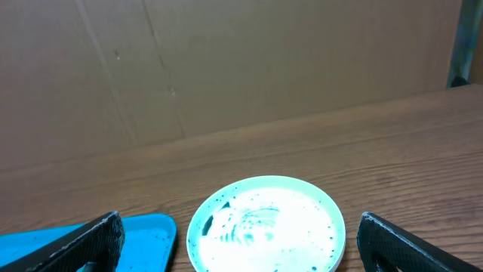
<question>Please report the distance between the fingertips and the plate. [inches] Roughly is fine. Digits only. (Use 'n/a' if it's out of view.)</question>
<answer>10</answer>
